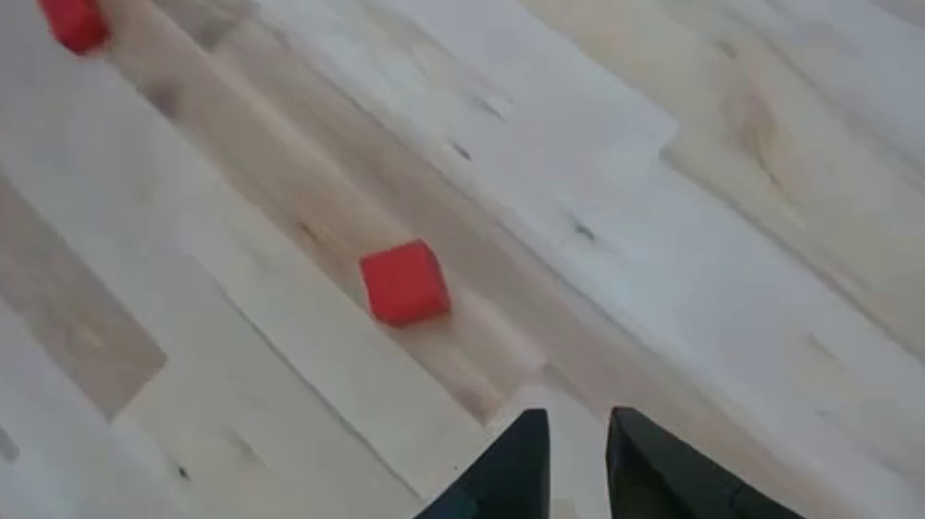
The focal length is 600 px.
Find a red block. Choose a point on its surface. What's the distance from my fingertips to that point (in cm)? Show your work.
Where the fingertips would meet: pixel (579, 436), depth ≈ 10.9 cm
Red block: pixel (399, 272), depth ≈ 27.0 cm
Ahead = object depth - fingertip depth = 27.0 - 10.9 = 16.1 cm
Right of the fingertips ≈ -6.6 cm
Down from the fingertips ≈ -4.6 cm
Total distance = √(ahead² + right² + down²) = √(16.1² + (-6.6)² + (-4.6)²) = 18.0 cm
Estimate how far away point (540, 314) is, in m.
0.288
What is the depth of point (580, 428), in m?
0.277
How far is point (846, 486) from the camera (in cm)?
25.7
